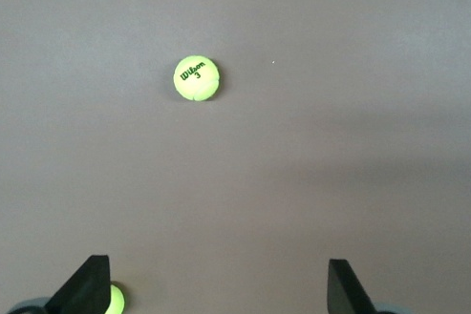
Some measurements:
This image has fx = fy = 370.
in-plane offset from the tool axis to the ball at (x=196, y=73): Left: 5.8 centimetres and up: 12.5 centimetres
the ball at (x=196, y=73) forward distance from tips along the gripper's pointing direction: 39.0 centimetres
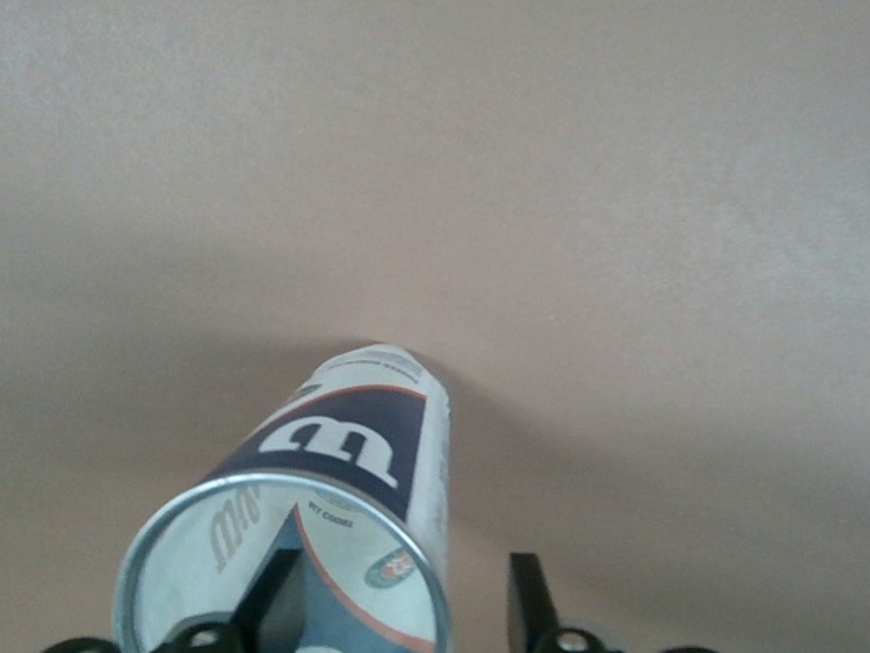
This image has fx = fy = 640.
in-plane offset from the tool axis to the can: Left: 1.4 centimetres and up: 3.9 centimetres
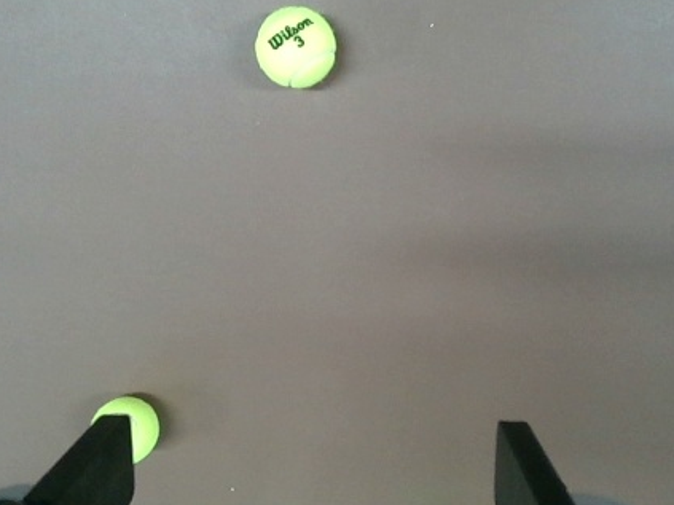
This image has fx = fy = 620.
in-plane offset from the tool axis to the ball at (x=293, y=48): Left: 4.0 centimetres and up: 17.4 centimetres
